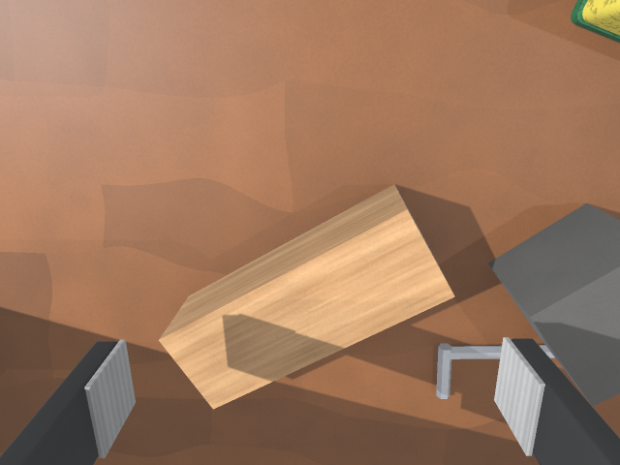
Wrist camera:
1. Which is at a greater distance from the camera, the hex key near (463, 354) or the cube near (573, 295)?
the hex key
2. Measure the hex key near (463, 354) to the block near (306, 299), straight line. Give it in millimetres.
roughly 74 mm
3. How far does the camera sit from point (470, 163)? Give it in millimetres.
roughly 153 mm
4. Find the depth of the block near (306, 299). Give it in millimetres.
roughly 139 mm
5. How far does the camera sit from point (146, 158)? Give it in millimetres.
roughly 159 mm
